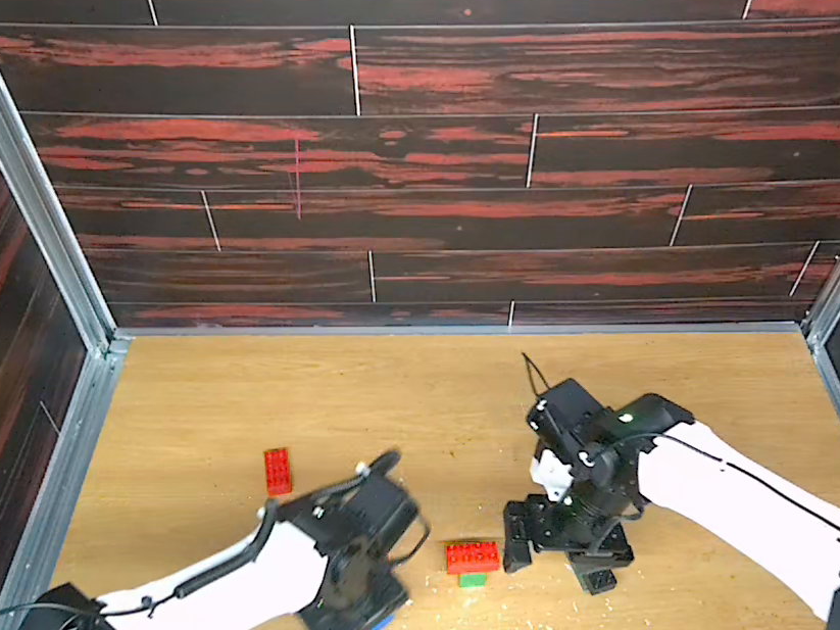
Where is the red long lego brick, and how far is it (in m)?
(470, 556), 0.906 m
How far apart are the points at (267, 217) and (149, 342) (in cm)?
31.4
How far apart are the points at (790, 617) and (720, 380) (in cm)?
37.9
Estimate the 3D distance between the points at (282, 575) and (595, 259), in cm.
74.0
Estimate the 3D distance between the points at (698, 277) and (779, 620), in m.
0.532
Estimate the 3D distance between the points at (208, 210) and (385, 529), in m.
0.591
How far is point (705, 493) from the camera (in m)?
0.565
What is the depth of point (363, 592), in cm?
72.0
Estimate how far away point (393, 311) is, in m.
1.234
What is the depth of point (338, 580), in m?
0.631
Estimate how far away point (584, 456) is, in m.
0.644
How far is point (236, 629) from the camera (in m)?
0.543
